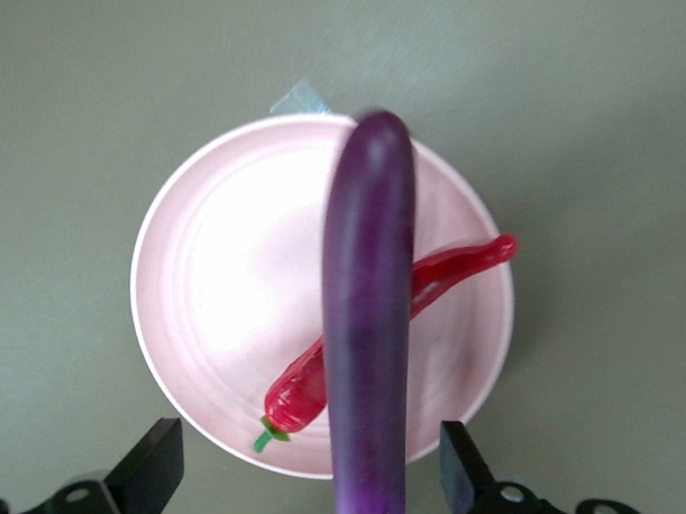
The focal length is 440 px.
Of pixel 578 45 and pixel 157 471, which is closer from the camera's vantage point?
pixel 157 471

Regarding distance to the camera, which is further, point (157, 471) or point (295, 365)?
point (295, 365)

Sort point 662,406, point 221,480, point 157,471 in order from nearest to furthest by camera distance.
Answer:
1. point 157,471
2. point 662,406
3. point 221,480

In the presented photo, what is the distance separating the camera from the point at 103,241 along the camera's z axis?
0.25 meters

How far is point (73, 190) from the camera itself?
0.25 metres

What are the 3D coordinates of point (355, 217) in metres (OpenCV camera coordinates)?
(0.004, -0.013, 0.140)

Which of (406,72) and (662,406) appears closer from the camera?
(406,72)

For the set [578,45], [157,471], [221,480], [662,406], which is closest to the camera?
[157,471]

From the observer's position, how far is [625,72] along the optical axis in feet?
0.68

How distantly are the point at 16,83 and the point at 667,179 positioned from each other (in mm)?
345

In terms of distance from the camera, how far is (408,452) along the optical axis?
0.24 meters

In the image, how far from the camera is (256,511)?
283 mm

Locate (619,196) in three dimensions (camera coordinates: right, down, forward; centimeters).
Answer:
(14.0, -3.1, 22.1)

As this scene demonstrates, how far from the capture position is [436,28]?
21.2 cm

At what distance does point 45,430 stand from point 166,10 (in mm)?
273

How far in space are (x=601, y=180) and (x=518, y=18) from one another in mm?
89

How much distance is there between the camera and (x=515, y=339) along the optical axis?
242mm

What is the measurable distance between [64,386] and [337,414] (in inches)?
8.26

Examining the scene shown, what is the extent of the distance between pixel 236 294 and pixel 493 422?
0.17 meters

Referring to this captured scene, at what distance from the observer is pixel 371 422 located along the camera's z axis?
16.3 centimetres

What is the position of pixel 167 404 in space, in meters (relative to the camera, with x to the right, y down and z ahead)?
(-0.111, 0.094, 0.272)

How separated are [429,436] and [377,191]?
16.2 cm

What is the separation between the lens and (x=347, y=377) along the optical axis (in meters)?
0.16
